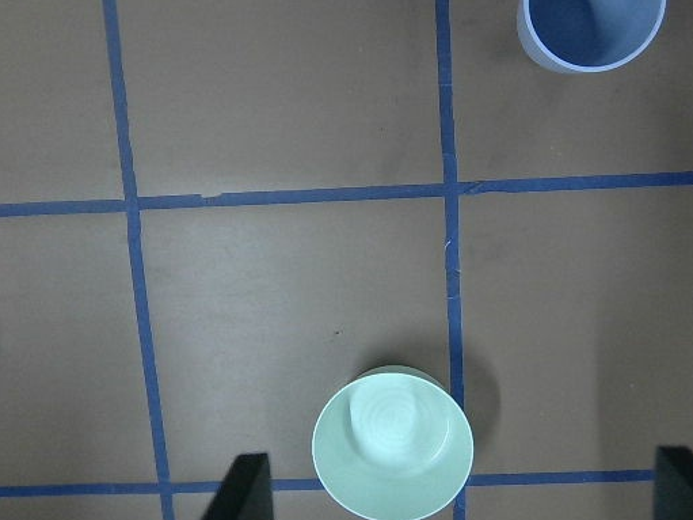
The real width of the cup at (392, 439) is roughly 0.117 meters.
